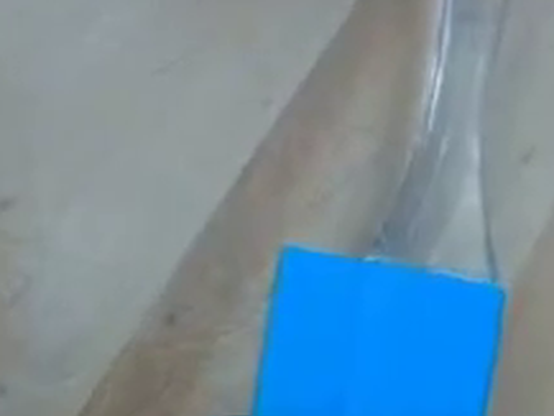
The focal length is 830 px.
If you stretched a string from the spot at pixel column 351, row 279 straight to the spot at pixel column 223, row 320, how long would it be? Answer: 1.5 cm.
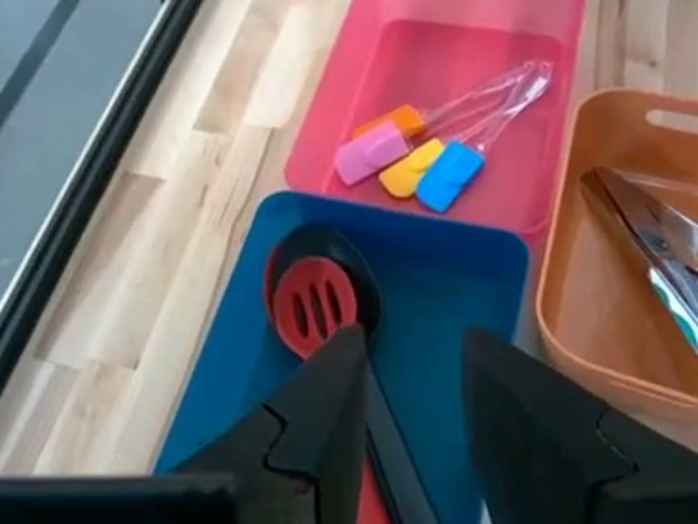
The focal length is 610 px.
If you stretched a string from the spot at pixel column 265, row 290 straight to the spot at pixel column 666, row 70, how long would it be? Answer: 38.3 cm.
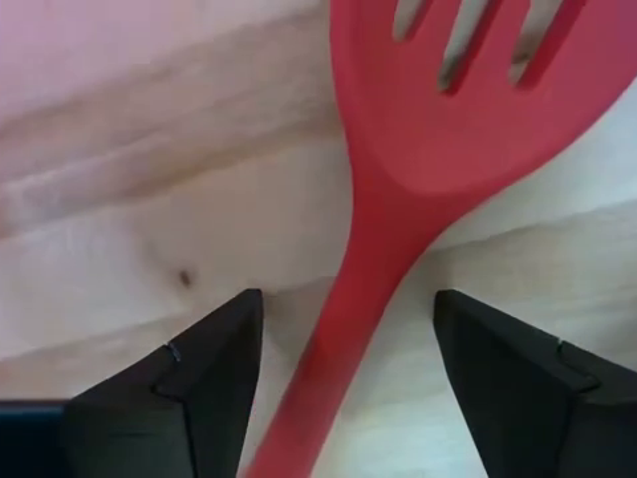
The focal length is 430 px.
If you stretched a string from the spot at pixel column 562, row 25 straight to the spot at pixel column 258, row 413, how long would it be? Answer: 11.3 cm.
